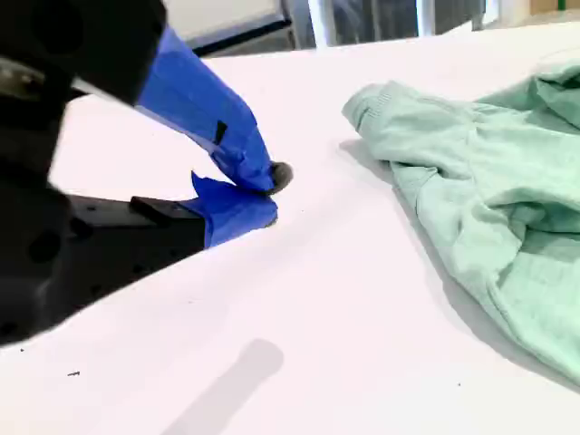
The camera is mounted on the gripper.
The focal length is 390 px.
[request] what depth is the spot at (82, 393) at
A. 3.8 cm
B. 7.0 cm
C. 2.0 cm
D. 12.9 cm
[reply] D. 12.9 cm
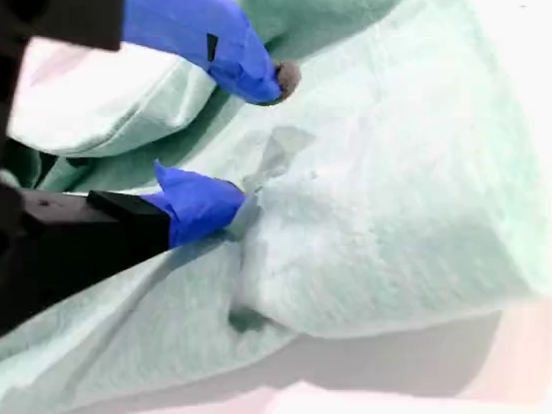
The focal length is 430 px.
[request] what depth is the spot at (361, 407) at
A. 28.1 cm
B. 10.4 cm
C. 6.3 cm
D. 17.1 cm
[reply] B. 10.4 cm
